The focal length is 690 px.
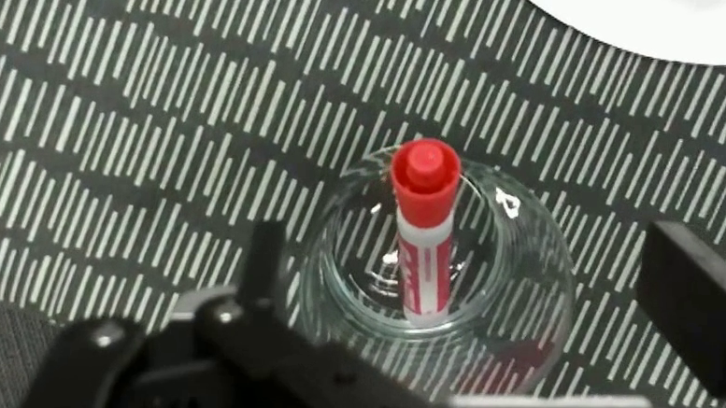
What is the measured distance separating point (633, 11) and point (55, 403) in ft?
0.839

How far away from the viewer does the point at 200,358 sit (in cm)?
11.1

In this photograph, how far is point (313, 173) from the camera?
28.3 centimetres

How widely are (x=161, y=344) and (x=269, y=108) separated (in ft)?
0.573

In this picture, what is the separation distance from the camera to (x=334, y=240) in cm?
28.2

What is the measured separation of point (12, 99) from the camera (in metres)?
0.274

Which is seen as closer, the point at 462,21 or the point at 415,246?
the point at 415,246

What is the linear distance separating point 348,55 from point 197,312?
0.179 m

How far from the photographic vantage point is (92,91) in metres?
0.275

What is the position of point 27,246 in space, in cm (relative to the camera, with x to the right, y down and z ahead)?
(-14.1, 1.8, 28.3)

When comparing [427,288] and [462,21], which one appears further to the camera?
[462,21]

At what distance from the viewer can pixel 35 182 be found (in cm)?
27.9

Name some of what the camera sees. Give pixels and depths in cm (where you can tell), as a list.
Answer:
- red marker (427, 204): 18.2 cm
- glass cup (541, 254)

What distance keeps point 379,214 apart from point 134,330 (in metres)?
0.174

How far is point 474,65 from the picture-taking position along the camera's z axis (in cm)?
27.8

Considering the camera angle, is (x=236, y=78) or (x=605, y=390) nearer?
(x=236, y=78)

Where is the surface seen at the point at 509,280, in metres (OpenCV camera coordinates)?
(0.061, 0.032, 0.290)

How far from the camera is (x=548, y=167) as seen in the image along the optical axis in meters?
0.285
